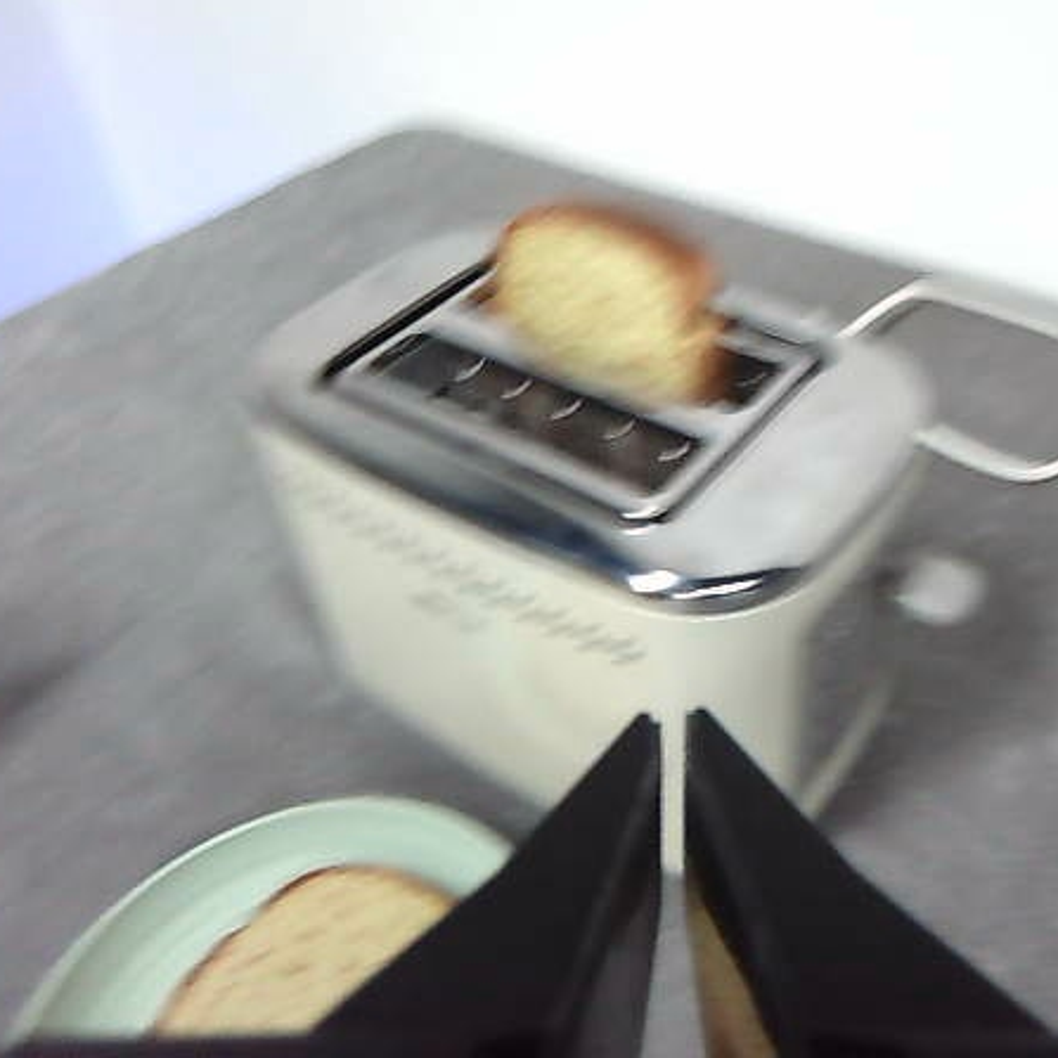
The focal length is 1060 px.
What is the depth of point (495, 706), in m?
0.417
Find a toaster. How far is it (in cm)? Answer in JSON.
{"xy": [540, 559], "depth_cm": 33.8}
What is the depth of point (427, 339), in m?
0.437
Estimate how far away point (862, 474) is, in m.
0.347
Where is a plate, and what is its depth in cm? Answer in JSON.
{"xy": [110, 985], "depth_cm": 40.2}
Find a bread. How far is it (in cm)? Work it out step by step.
Pixel: (604, 294)
Opposite edges: (590, 383), (643, 219)
Apparent size = sqrt((643 - 590)**2 + (383 - 219)**2) = 172 px
Physical size ~ 6.5 cm
Depth = focal length * physical size / apparent size = 1060 * 6.5 / 172 = 40.1 cm
